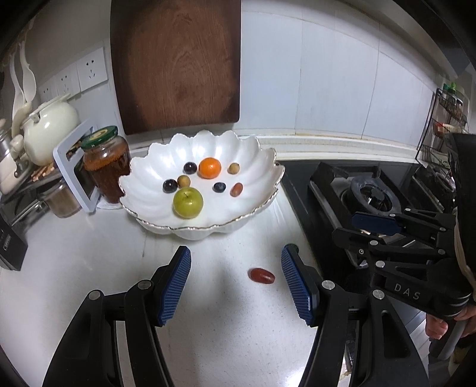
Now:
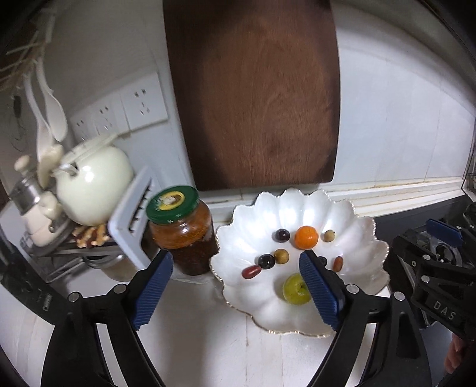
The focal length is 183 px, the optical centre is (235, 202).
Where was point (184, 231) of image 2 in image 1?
[103, 155]
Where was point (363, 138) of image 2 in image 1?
[274, 86]
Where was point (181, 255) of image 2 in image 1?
[101, 177]
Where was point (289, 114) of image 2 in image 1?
[193, 66]
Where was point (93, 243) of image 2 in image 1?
[43, 174]
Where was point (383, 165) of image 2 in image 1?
[302, 114]
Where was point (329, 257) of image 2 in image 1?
[229, 184]
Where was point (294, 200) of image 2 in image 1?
[205, 140]
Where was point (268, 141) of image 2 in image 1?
[177, 88]
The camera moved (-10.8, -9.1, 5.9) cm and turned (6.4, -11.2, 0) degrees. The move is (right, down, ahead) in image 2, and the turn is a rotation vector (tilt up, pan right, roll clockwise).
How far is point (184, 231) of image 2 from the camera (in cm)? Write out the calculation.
Match in image 1: (103, 155)
Lens distortion: too large to triangulate
Depth ≈ 24.0 cm
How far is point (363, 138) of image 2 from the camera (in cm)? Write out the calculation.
Match in image 1: (274, 86)
Lens distortion: too large to triangulate
Depth ≈ 29.4 cm
